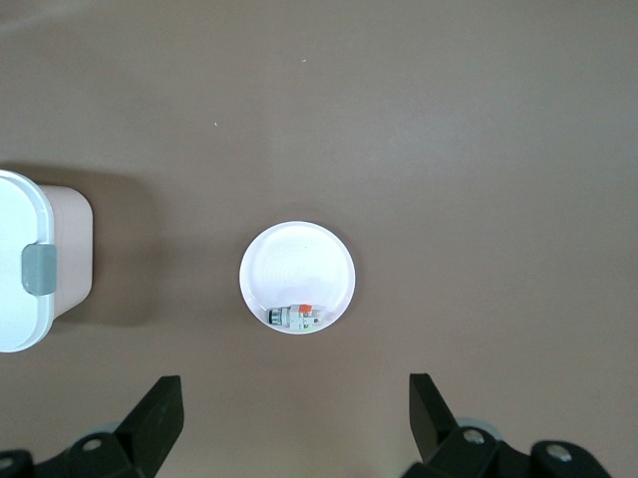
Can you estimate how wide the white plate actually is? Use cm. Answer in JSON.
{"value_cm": 18.5}
